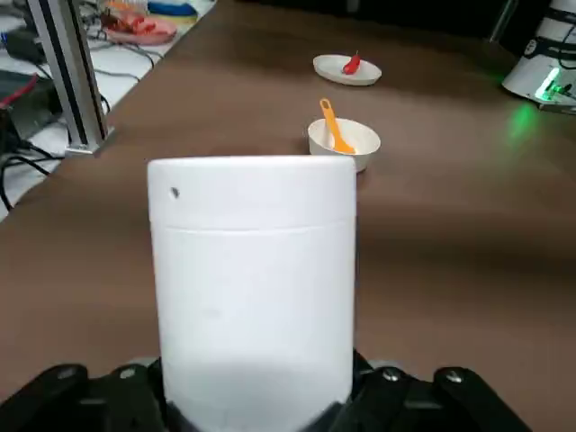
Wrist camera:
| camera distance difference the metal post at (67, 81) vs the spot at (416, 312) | 8.3 centimetres |
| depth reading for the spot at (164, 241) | 8.5 centimetres |
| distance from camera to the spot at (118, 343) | 31.3 centimetres |
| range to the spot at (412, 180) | 57.9 centimetres |
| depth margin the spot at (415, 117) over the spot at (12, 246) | 39.4 centimetres |
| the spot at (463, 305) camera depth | 39.6 centimetres |
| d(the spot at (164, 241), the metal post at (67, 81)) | 49.9 centimetres |
